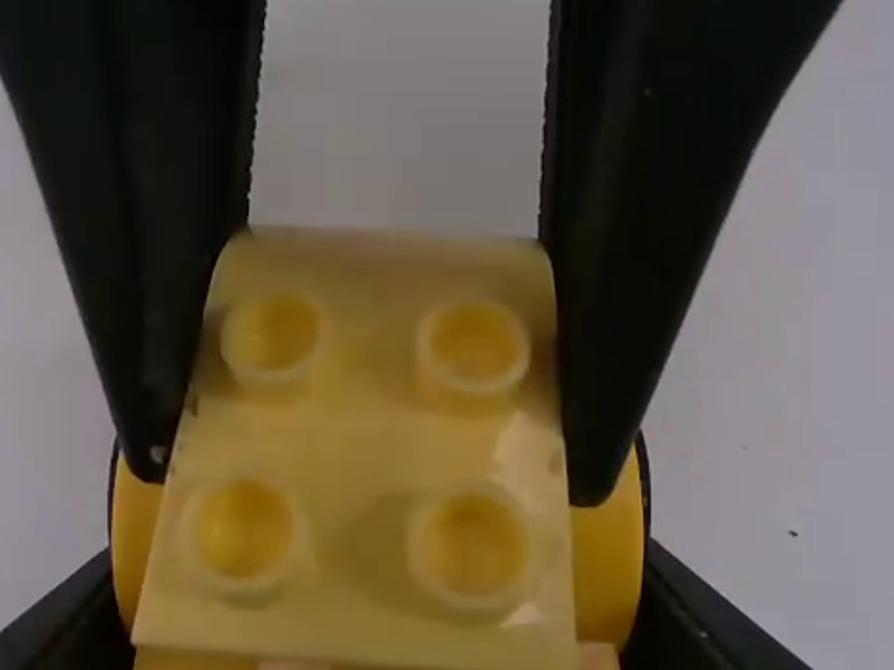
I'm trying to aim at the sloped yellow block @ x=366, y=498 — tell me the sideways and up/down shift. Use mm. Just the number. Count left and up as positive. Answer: [1, 32]
